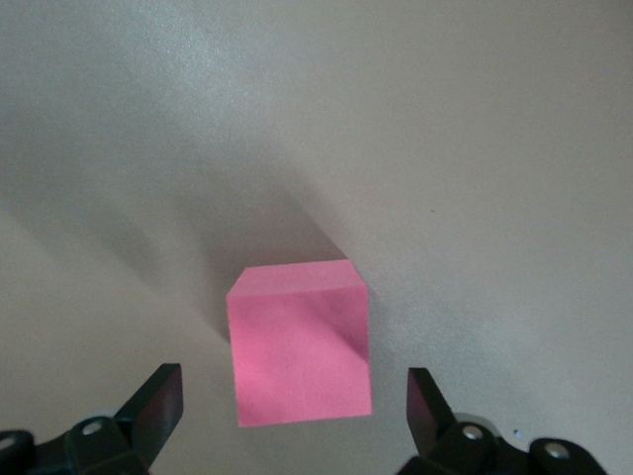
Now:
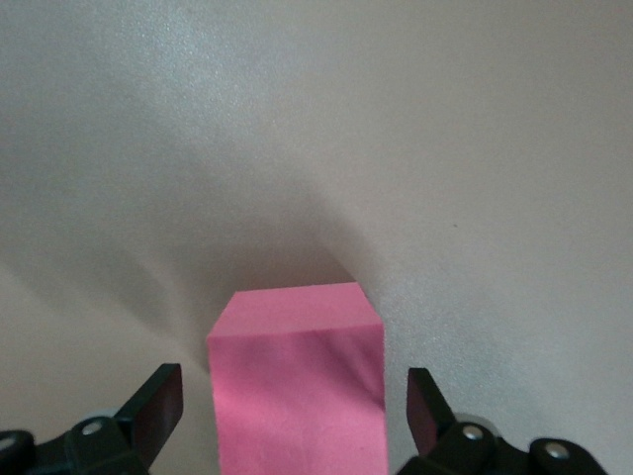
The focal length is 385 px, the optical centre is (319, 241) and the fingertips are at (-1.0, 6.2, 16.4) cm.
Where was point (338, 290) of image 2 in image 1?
[333, 265]
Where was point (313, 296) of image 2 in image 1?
[311, 269]
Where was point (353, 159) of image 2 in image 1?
[345, 155]
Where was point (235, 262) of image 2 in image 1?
[246, 242]
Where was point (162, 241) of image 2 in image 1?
[182, 224]
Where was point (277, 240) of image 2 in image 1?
[281, 224]
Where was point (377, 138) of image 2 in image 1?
[365, 136]
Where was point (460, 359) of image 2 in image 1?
[438, 326]
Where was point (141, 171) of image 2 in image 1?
[167, 165]
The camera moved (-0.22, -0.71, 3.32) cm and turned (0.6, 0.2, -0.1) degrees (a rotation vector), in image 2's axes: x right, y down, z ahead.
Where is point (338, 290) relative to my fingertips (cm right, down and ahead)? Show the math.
Same point in image 1: (333, 265)
Lens distortion: small
Without the rotation = (333, 265) rotated by (-0.6, -0.2, 0.1) degrees = (332, 269)
Disparity in y = 269 − 290 = -21 px
Pixels from centre = 269 − 241 = 28 px
Depth = (focal length × move down − pixels from centre × move ahead) ÷ disparity = (385 × (-0.71) − 28 × 3.32) ÷ (-21) = (-273.35 − 92.96) ÷ (-21) = -366.31 ÷ (-21) = 17.4 cm
Right of the camera = (x − centre x) × depth ÷ focal length = (338 − 319) × 17.4 ÷ 385 = 0.9 cm
Down from the camera = (y − centre y) × depth ÷ focal length = (290 − 241) × 17.4 ÷ 385 = 2.2 cm
Offset = (right, down, depth) − fingertips = (0.9, 2.2, 17.4) − (-1.0, 6.2, 16.4) = (1.9, -4.0, 1.0) cm
Would the fingertips close on that exact spot? no
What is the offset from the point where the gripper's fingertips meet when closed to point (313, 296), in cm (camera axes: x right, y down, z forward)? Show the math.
Same point in image 1: (311, 269)
Lens distortion: small
Without the rotation = (311, 269) rotated by (-0.6, -0.2, 0.1) degrees = (310, 273)
Disparity in y = 273 − 296 = -23 px
Pixels from centre = 273 − 241 = 32 px
Depth = (focal length × move down − pixels from centre × move ahead) ÷ disparity = (385 × (-0.71) − 32 × 3.32) ÷ (-23) = (-273.35 − 106.24) ÷ (-23) = -379.59 ÷ (-23) = 16.5 cm
Right of the camera = (x − centre x) × depth ÷ focal length = (313 − 319) × 16.5 ÷ 385 = -0.3 cm
Down from the camera = (y − centre y) × depth ÷ focal length = (296 − 241) × 16.5 ÷ 385 = 2.4 cm
Offset = (right, down, depth) − fingertips = (-0.3, 2.4, 16.5) − (-1.0, 6.2, 16.4) = (0.7, -3.8, 0.1) cm
Would the fingertips close on that exact spot? no
